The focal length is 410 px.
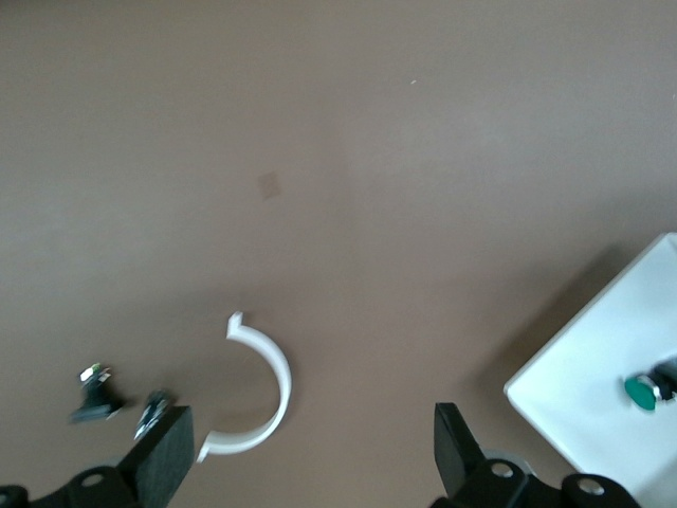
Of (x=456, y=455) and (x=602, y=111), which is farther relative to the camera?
(x=602, y=111)

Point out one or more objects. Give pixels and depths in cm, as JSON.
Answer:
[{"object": "button", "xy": [641, 393], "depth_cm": 48.7}]

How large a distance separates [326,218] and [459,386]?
11.10 inches

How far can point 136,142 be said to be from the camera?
49.8 centimetres

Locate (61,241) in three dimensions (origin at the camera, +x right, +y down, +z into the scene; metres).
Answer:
(-0.351, -0.021, 0.510)

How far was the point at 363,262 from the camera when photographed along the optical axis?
52.0 cm

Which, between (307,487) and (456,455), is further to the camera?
(307,487)

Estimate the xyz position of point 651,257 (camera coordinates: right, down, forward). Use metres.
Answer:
(0.347, -0.001, 0.456)

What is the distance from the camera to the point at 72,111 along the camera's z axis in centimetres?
49.2

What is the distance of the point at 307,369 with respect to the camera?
53.5cm

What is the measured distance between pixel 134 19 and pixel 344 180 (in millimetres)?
311

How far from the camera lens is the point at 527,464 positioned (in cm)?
55.0

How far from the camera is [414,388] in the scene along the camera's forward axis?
540 mm

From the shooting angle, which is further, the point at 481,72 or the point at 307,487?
the point at 307,487

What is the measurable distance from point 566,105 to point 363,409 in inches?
18.21

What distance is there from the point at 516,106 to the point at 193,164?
404mm

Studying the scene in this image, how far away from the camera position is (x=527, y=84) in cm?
49.7

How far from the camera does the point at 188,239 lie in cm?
51.3
